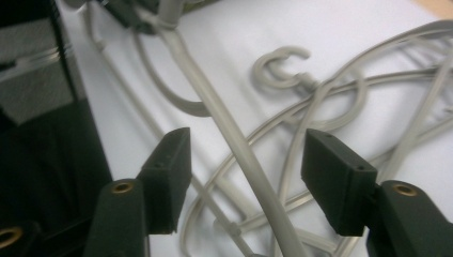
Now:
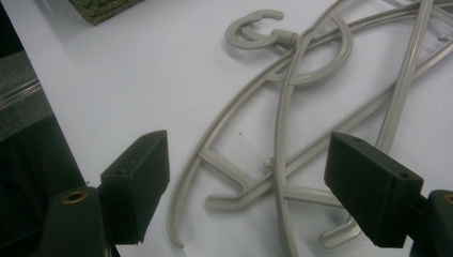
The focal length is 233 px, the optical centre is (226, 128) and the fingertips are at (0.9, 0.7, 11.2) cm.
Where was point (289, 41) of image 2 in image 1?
[310, 86]
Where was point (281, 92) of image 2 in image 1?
[295, 133]
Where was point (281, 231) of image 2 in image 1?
out of view
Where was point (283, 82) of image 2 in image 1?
[298, 125]
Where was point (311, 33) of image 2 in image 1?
[331, 83]
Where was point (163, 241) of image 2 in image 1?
[175, 249]
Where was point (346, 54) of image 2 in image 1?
[360, 106]
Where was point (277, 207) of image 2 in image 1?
[272, 236]
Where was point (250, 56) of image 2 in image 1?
[273, 92]
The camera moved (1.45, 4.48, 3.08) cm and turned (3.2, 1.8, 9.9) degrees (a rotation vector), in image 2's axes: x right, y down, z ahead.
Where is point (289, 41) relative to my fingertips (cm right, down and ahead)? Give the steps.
In image 1: (310, 86)
Lens distortion: small
With the camera's turn undone = (310, 86) rotated by (-3.2, -1.8, -9.9) degrees = (294, 87)
Parallax in y = 87 - 41 = 46 px
Pixels from centre = 87 - 128 = -41 px
Depth = (focal length * move down - pixels from centre * move ahead) / parallax = (233 * 4.48 - (-41) * 3.08) / 46 = (1043.84 - (-126.28)) / 46 = 1170.12 / 46 = 25.4 cm
Right of the camera = (x - centre x) * depth / focal length = (289 - 226) * 25.4 / 233 = 6.9 cm
Down from the camera = (y - centre y) * depth / focal length = (41 - 128) * 25.4 / 233 = -9.5 cm
From the fingertips = (right, down, depth) - fingertips = (6.9, -9.5, 25.4) - (0.9, 0.7, 11.2) = (6.0, -10.2, 14.2) cm
Is that point where the fingertips would close? no
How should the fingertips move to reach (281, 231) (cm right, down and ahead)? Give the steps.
In image 1: out of view, so can't triangulate
Estimated depth ~ 16.3 cm
Right of the camera = (x - centre x) * depth / focal length = (281 - 226) * 16.3 / 233 = 3.8 cm
Down from the camera = (y - centre y) * depth / focal length = (231 - 128) * 16.3 / 233 = 7.2 cm
From the fingertips = (right, down, depth) - fingertips = (3.8, 7.2, 16.3) - (0.9, 0.7, 11.2) = (2.9, 6.5, 5.1) cm
Is that point where the fingertips would close? no
